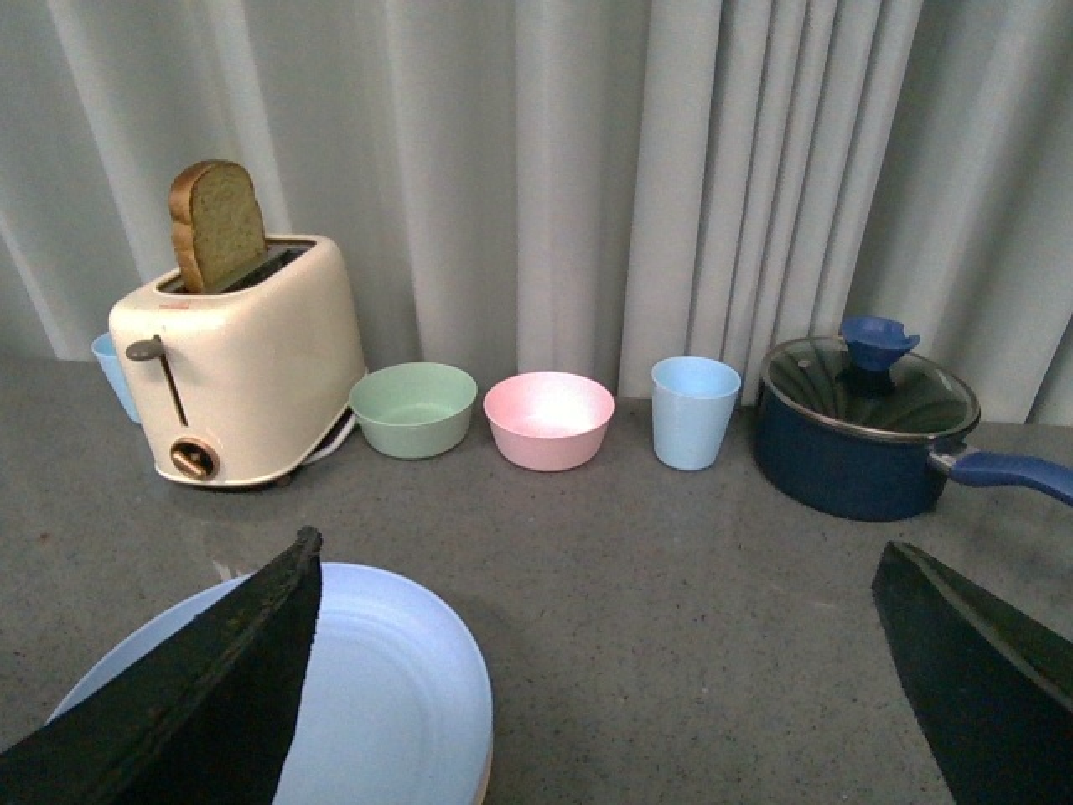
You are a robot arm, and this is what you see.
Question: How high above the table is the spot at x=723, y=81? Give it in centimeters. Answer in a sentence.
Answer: Its height is 29.7 cm.

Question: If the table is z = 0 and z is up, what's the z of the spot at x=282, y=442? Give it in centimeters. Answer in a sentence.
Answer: It's 4.4 cm up.

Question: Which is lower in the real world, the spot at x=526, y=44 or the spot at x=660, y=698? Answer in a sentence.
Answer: It's the spot at x=660, y=698.

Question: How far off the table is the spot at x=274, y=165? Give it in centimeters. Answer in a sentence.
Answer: Its height is 22.2 cm.

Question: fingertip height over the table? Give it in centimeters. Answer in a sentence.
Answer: The tips are 26.8 cm up.

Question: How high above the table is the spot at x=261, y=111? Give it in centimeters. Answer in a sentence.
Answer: Its height is 26.8 cm.

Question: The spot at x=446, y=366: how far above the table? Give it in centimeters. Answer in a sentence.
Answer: Its height is 4.2 cm.

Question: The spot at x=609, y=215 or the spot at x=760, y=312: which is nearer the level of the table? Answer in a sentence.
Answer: The spot at x=760, y=312 is lower.

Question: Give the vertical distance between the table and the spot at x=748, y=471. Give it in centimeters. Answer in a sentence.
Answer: It's 0.0 cm up.

